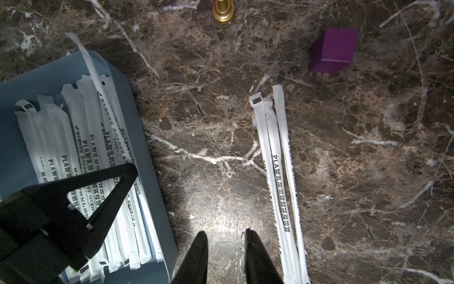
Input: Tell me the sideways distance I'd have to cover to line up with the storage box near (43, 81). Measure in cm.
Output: 21.6 centimetres to the left
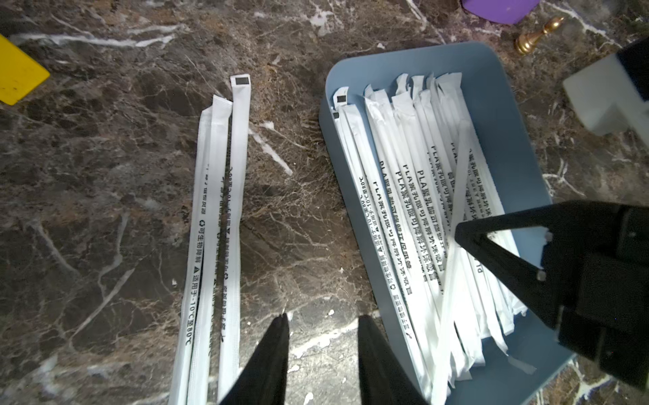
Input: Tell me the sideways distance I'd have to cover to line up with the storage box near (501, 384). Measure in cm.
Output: 14.7 centimetres to the right
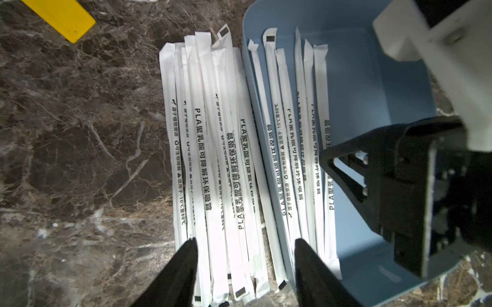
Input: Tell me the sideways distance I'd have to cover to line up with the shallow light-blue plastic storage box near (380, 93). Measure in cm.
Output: 16.9 centimetres to the right
